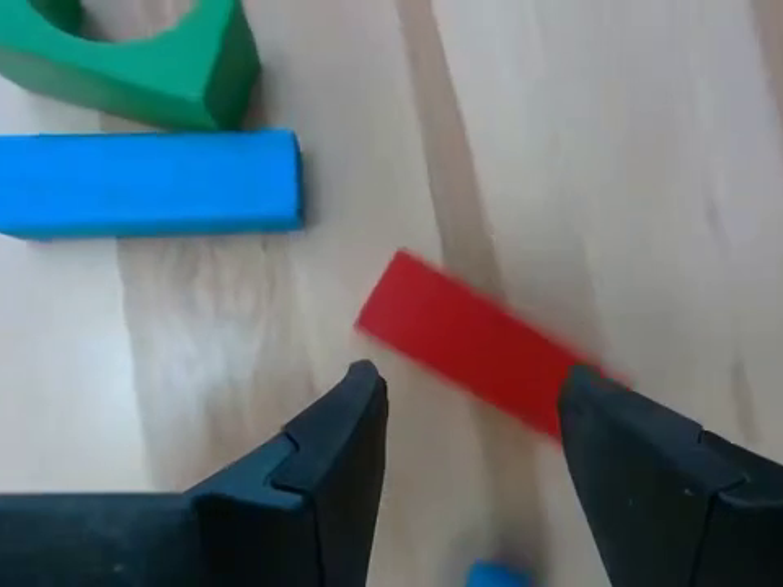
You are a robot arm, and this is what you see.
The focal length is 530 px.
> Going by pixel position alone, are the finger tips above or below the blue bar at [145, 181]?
Below.
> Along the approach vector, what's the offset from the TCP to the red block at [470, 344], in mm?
40 mm.
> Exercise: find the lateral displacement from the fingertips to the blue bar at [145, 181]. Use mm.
Left 80 mm.
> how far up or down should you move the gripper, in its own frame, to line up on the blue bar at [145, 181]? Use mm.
Up 38 mm.
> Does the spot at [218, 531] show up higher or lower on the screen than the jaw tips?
Lower.
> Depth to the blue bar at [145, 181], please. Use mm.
132 mm.
